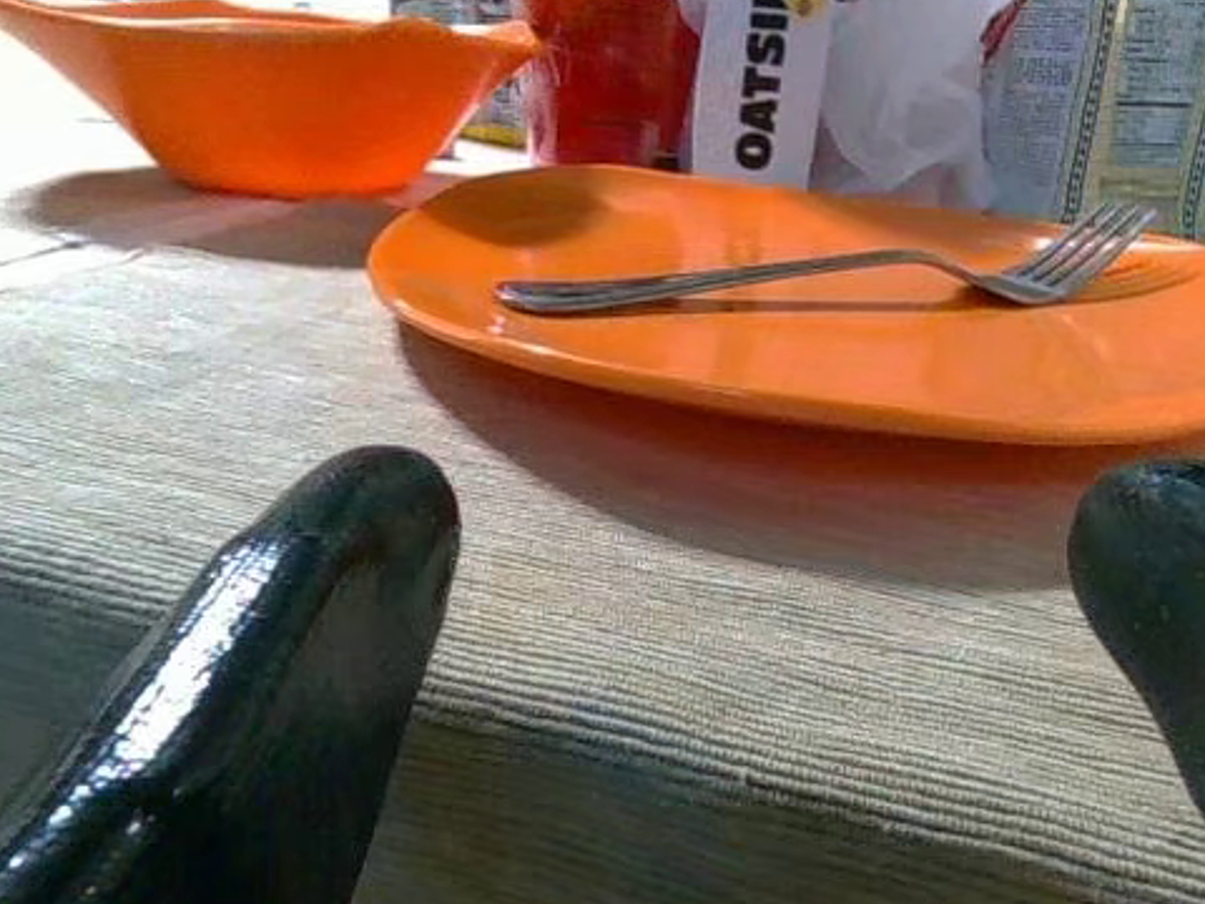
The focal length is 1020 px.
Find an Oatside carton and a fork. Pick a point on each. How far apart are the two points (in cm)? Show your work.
Oatside carton: pixel (761, 31), depth ≈ 37.7 cm
Fork: pixel (1035, 279), depth ≈ 28.5 cm
Offset in the image plane ≈ 12.7 cm
Depth offset = 37.7 - 28.5 = 9.2 cm
Distance = √(offset in the image plane² + depth offset²) = √(12.7² + 9.2²) = 15.7 cm
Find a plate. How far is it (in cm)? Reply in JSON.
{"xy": [894, 335], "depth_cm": 24.4}
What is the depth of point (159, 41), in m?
0.301
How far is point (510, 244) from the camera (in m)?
0.288
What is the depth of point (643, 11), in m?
0.421
